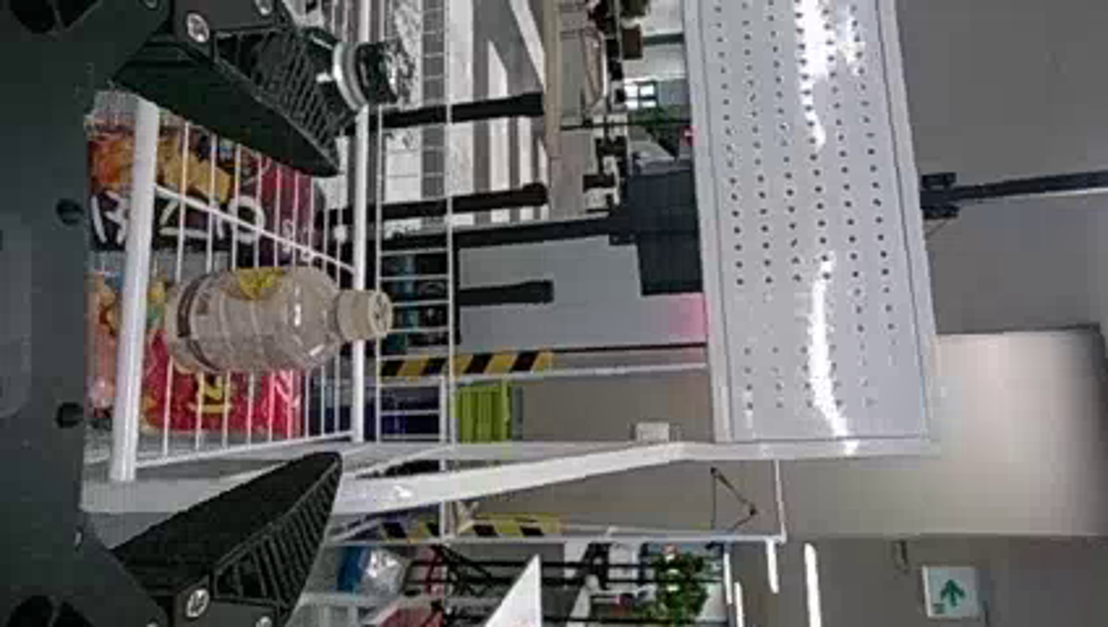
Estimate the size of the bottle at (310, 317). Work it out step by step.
Physical size ≈ 12.6 cm
Endpoints: (165, 322), (390, 315)
Size in the image = √((390 − 165)² + (322 − 315)²) = 225 px
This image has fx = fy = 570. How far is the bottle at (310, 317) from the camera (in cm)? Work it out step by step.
Depth = focal length × physical size / size in the image = 570 × 12.6 / 225 = 31.9 cm
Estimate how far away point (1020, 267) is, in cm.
224.2
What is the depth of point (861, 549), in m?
2.593
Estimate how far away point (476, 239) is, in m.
1.522
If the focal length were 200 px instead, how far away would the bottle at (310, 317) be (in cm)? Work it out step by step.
Depth = focal length × physical size / size in the image = 200 × 12.6 / 225 = 11.2 cm
